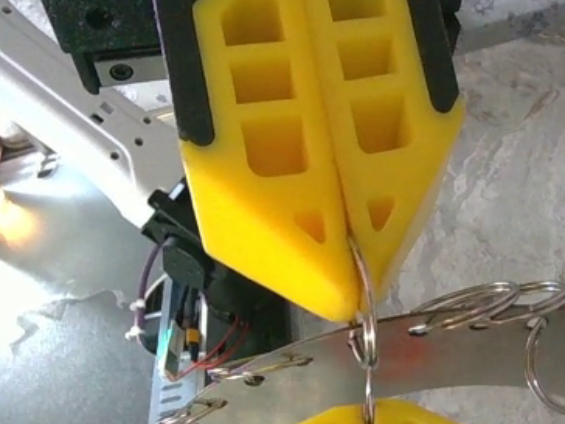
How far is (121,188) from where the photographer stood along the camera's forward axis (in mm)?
424

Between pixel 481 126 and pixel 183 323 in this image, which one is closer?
pixel 183 323

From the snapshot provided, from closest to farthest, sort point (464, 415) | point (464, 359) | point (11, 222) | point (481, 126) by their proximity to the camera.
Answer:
1. point (464, 359)
2. point (464, 415)
3. point (481, 126)
4. point (11, 222)

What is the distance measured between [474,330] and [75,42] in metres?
0.11

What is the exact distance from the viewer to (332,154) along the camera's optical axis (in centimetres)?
10.3

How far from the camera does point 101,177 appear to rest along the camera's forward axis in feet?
1.41

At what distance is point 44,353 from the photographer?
1.878 feet

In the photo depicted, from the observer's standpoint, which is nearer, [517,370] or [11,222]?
[517,370]

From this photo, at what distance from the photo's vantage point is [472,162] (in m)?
0.56

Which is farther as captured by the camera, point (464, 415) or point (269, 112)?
point (464, 415)

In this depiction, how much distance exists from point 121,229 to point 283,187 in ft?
1.88

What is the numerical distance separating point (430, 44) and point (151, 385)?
1.509 feet

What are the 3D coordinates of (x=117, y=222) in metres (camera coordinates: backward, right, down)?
(-0.658, -0.170, 0.011)

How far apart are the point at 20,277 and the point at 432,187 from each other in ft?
2.03

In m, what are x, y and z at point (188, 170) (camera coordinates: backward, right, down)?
(-0.103, -0.015, -0.007)

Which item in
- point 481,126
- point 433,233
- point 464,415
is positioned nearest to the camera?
point 464,415

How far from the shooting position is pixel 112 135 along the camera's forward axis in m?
0.42

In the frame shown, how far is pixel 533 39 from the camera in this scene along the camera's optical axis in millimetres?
642

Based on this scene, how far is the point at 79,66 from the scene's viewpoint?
159mm

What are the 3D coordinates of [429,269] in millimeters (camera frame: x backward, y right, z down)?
(-494, 122, 48)

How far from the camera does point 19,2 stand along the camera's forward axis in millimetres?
668

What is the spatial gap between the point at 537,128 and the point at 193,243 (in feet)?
1.14

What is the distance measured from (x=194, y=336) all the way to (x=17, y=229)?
0.953 ft
